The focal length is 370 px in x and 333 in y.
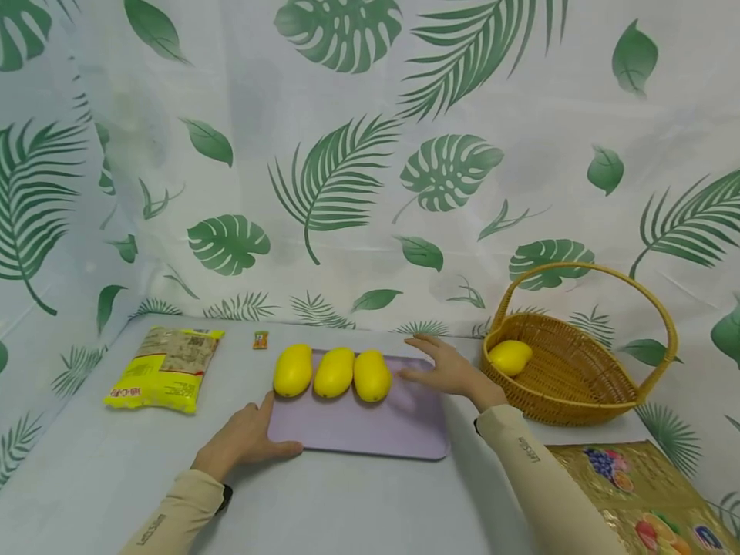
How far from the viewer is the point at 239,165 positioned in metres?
0.57

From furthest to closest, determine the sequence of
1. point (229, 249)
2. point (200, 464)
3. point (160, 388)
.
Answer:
1. point (229, 249)
2. point (160, 388)
3. point (200, 464)

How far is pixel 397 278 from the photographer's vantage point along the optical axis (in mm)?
715

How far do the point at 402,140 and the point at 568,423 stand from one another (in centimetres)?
59.8

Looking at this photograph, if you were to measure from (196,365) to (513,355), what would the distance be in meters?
0.60

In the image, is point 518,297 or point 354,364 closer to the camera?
point 354,364

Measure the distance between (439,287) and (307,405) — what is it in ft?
1.13

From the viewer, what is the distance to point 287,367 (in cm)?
66.1

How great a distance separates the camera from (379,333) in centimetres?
82.1

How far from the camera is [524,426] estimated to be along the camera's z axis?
476 mm

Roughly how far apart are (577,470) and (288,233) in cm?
60.9

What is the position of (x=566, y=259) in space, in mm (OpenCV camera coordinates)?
(346, -36, 685)

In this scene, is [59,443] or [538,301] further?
[538,301]

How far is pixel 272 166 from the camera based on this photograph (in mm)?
564

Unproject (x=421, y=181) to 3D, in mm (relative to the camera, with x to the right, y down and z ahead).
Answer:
(78, -162, 575)

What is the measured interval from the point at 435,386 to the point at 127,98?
62.9cm

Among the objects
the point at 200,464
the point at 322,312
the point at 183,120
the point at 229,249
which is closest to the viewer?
the point at 200,464

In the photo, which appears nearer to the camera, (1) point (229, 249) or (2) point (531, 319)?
(1) point (229, 249)

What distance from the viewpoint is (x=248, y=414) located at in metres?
0.55

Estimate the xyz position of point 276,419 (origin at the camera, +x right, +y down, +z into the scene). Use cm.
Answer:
(-15.7, 26.2, 61.0)

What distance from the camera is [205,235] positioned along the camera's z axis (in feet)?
2.10

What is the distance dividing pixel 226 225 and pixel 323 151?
23.2cm

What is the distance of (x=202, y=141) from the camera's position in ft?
1.75
